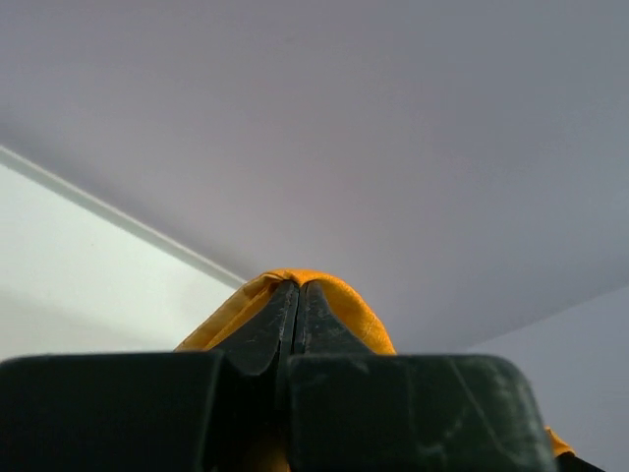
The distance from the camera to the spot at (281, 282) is 14 centimeters.
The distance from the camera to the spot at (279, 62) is 44 centimeters.
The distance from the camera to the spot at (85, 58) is 42 centimeters.
